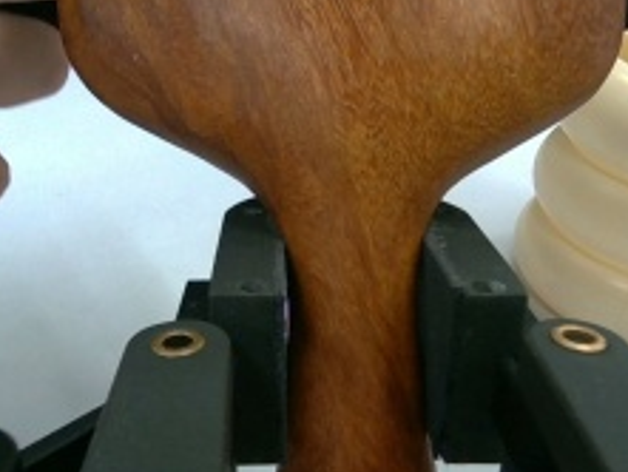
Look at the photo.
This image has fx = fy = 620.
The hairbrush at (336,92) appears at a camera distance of 8.6 cm.
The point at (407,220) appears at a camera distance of 8.9 cm.
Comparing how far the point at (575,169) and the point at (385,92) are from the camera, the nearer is the point at (385,92).
